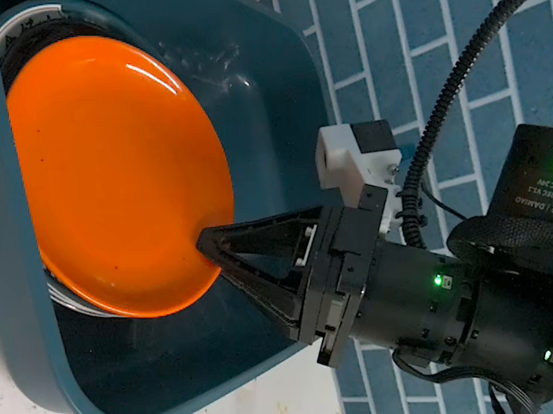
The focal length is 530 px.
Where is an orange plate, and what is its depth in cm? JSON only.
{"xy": [119, 147], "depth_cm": 30.9}
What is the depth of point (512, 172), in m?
0.239
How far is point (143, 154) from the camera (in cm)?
32.0
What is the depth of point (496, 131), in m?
0.494
